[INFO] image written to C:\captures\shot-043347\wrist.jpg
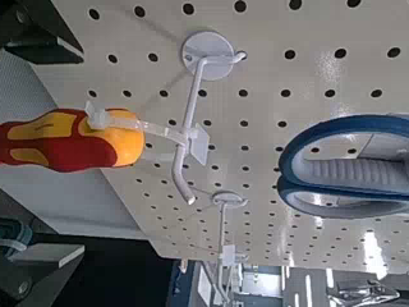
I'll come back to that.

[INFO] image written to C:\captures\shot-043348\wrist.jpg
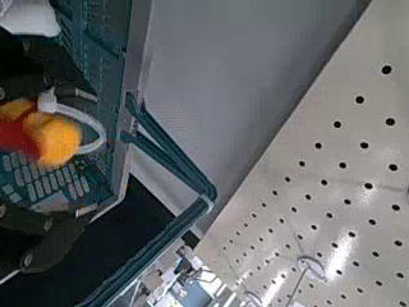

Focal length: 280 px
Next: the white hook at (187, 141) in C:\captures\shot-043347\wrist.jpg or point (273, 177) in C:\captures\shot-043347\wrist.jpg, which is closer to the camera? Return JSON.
{"value": "white hook at (187, 141) in C:\\captures\\shot-043347\\wrist.jpg"}
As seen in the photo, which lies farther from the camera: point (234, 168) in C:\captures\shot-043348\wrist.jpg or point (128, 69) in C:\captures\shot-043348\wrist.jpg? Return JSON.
{"value": "point (234, 168) in C:\\captures\\shot-043348\\wrist.jpg"}
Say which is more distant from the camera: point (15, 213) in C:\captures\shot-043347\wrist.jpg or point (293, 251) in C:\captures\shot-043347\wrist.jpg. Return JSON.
{"value": "point (15, 213) in C:\\captures\\shot-043347\\wrist.jpg"}
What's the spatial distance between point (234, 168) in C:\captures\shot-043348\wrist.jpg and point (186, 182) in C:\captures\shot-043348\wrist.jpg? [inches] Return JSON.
{"value_in": 6.1}
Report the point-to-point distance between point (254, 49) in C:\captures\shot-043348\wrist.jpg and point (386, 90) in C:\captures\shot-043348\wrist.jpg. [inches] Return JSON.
{"value_in": 5.5}
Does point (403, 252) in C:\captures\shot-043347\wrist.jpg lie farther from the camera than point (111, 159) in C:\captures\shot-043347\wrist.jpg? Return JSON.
{"value": true}
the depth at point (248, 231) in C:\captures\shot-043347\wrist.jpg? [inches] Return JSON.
{"value_in": 14.1}
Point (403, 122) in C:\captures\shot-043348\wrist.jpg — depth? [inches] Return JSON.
{"value_in": 8.2}
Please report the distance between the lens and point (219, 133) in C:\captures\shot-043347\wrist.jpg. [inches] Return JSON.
{"value_in": 9.0}
